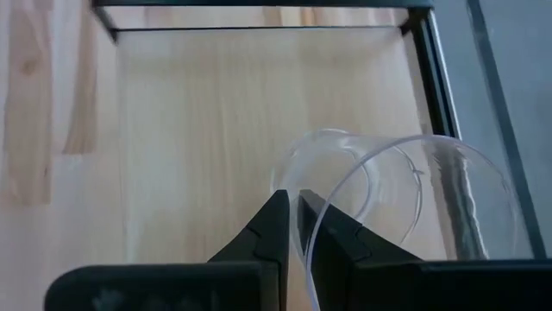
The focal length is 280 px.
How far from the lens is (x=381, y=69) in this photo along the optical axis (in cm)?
20.4

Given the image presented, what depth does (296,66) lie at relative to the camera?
19.1 cm

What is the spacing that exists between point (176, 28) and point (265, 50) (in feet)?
0.193

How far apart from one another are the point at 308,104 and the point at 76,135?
259 millimetres

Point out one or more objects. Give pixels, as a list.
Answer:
- clear transparent glass (389,207)

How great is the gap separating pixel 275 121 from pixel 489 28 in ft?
5.939

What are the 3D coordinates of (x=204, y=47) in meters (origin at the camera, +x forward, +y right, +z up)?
(0.183, -0.046, 0.070)

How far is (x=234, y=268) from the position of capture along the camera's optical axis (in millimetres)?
36

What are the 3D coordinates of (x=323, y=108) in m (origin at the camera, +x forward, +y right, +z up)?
(0.189, 0.033, 0.031)

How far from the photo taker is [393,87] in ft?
0.667

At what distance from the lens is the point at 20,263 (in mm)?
270

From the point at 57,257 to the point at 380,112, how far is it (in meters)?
0.327

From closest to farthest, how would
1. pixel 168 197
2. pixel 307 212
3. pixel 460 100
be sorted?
pixel 307 212 → pixel 168 197 → pixel 460 100

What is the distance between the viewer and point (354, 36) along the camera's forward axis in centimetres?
20.4

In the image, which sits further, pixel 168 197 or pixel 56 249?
pixel 56 249

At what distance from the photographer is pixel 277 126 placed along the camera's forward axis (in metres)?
0.182

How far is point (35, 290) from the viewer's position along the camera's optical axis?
269 millimetres
